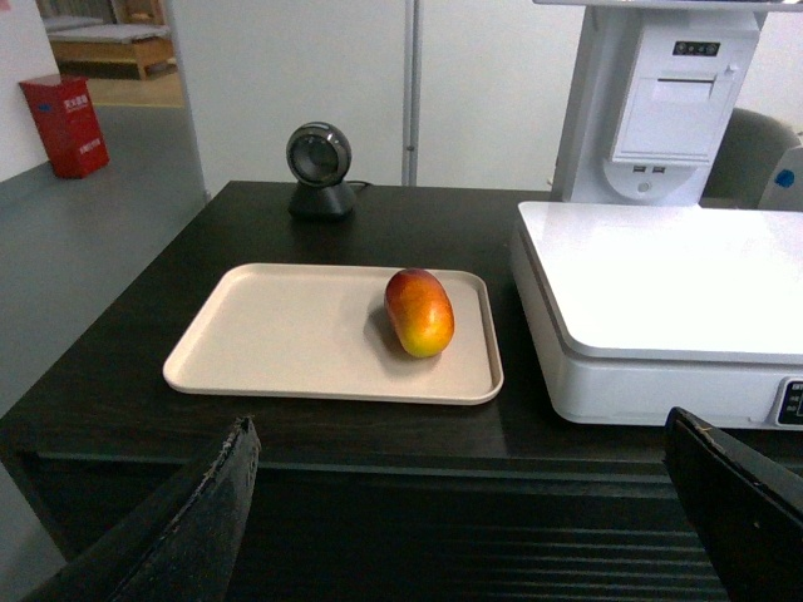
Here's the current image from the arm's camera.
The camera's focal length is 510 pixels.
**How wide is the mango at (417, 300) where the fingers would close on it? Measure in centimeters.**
5.7 centimeters

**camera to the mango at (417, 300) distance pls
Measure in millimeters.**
Maybe 466 millimeters.

